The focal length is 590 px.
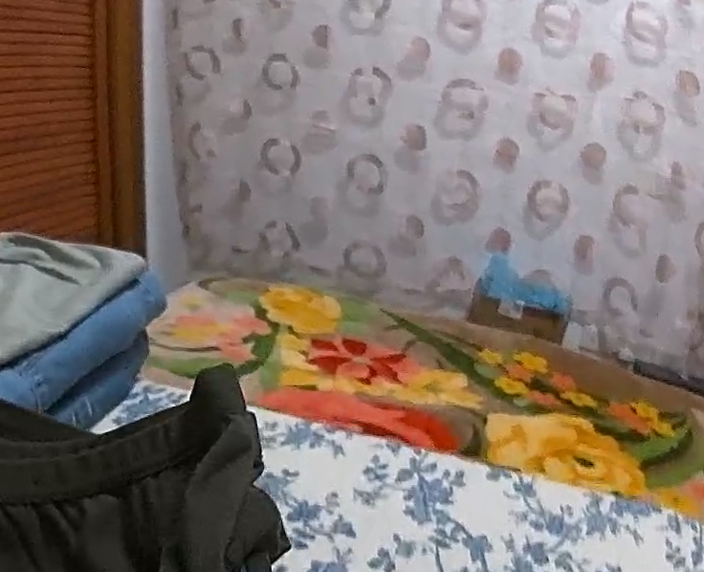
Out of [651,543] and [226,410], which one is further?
[651,543]

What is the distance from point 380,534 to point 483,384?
888mm

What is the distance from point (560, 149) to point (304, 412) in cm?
139.1

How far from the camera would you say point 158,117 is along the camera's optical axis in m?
2.199

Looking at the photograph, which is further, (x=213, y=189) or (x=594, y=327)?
(x=213, y=189)

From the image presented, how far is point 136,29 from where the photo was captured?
1.945 m

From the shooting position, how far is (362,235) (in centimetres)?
215.1

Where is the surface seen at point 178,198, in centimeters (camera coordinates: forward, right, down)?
(229.1, -67.8, -36.6)

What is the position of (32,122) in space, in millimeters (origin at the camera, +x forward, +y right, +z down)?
(1014, -600, -352)

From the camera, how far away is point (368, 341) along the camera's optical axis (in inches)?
51.36

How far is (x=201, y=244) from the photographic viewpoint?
2317 millimetres

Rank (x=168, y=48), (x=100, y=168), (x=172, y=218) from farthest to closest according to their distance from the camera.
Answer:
1. (x=172, y=218)
2. (x=168, y=48)
3. (x=100, y=168)

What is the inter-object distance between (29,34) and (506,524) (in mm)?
1142

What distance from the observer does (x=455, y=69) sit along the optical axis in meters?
1.908

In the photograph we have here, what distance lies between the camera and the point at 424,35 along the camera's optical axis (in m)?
1.900

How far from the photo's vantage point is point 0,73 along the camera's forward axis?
90.8 cm

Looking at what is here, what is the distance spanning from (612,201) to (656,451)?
1095mm

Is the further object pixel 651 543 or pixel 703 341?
pixel 703 341

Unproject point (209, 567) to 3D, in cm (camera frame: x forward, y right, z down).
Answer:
(9.3, -2.4, 5.0)

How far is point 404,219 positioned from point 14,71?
4.628 ft

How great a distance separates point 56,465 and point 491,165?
1.981 metres

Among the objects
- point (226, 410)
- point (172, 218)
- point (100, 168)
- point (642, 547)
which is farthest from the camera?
point (172, 218)

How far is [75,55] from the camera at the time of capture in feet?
3.625
